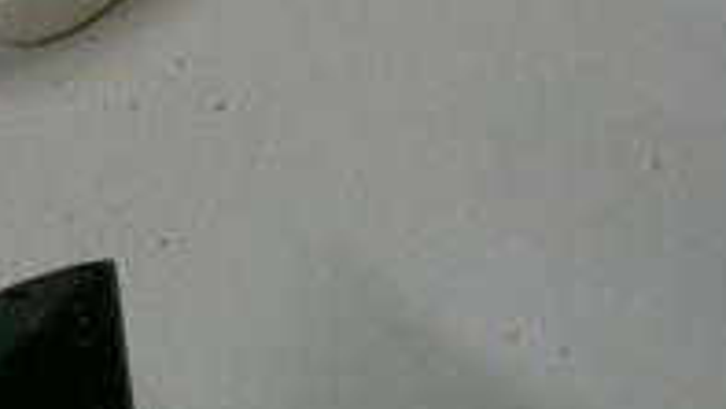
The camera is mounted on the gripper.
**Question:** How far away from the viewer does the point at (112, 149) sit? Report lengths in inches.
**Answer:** roughly 6.6 in

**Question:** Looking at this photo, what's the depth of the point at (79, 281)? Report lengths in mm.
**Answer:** roughly 82 mm

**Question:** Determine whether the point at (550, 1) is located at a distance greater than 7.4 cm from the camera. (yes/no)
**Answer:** yes

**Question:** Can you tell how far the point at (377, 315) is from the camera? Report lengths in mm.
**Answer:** roughly 127 mm

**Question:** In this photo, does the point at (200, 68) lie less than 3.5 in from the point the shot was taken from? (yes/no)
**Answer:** no

